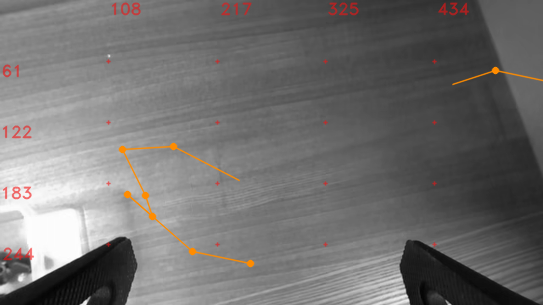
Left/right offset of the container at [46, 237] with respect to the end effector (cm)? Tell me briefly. 31.9 centimetres left to line up with the container at [46, 237].
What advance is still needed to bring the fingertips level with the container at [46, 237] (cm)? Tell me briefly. 22.9 centimetres.
